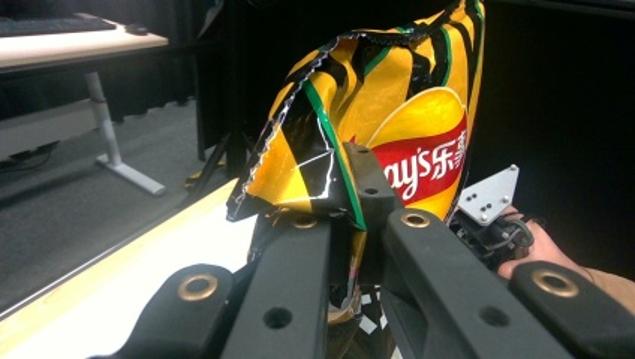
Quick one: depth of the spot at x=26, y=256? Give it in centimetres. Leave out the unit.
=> 124
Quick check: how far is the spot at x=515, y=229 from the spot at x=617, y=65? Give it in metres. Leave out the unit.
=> 0.70
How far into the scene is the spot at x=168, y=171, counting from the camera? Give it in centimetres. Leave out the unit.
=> 180
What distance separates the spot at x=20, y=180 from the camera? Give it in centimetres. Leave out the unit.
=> 160
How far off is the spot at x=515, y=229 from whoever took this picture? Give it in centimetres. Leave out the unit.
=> 32
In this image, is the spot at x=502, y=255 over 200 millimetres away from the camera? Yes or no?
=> yes
